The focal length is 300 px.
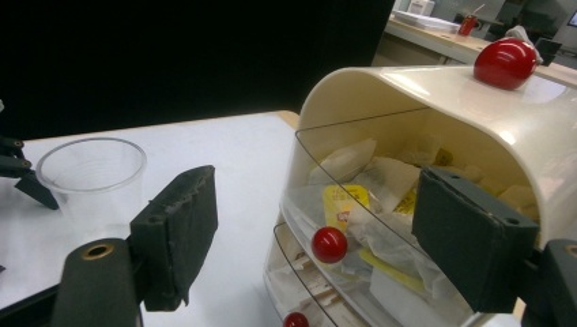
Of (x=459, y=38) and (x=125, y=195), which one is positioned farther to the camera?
(x=459, y=38)

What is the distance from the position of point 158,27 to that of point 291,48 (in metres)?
0.584

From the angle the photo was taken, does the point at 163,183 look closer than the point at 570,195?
No

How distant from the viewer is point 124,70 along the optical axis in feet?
3.426

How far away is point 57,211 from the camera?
29.0 centimetres

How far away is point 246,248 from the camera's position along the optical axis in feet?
0.972

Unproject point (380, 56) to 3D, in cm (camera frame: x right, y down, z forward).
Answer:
(54.2, -62.7, 171.3)

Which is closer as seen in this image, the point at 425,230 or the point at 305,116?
the point at 425,230

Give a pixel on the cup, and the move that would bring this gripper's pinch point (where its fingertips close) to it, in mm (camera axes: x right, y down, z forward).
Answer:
(91,177), offset (-176, 3, 139)

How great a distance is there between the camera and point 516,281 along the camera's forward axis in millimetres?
67

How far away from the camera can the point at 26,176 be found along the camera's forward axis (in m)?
0.273

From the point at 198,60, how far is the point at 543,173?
122.9 centimetres

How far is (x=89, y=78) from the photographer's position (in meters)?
0.999

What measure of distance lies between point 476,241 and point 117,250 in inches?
3.18

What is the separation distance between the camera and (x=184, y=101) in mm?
1241

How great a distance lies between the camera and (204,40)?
113.8cm

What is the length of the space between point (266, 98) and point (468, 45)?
3.298ft

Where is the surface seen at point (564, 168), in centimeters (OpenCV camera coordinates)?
(9.8, 0.1, 10.4)

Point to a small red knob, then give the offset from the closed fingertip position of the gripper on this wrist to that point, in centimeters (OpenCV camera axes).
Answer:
[330,244], offset (1.1, 3.0, 2.9)
